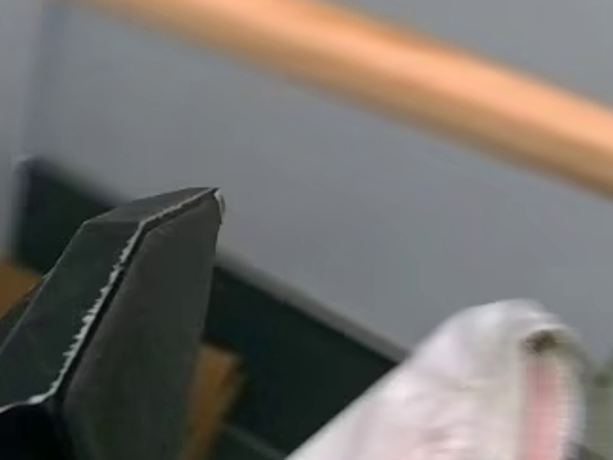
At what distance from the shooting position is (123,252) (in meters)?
0.077

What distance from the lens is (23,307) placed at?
72mm

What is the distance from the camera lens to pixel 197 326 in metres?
0.100

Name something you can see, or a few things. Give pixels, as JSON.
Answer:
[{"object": "bunched waistband", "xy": [462, 432]}]

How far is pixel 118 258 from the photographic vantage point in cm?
7.6
